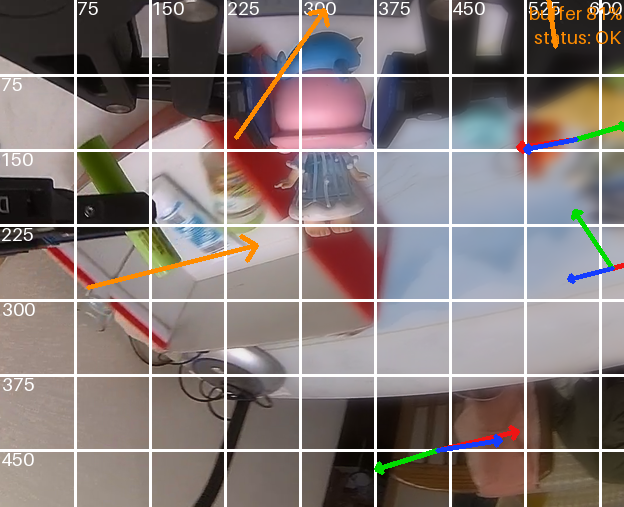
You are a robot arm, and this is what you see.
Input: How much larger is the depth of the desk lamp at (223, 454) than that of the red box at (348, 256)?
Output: ~32.2 cm
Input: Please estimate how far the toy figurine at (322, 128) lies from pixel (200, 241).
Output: ~36.0 cm
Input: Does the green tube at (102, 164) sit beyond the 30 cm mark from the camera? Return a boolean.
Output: false
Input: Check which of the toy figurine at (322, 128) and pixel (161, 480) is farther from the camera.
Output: pixel (161, 480)
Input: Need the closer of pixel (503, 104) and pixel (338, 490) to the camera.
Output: pixel (503, 104)
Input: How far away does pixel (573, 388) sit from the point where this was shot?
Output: ~101.4 cm
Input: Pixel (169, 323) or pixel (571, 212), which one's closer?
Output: pixel (571, 212)
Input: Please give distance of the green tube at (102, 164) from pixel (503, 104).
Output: ~27.5 cm
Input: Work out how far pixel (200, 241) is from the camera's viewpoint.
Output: ~46.7 cm
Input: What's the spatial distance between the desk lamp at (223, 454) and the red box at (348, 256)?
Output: ~49.3 cm
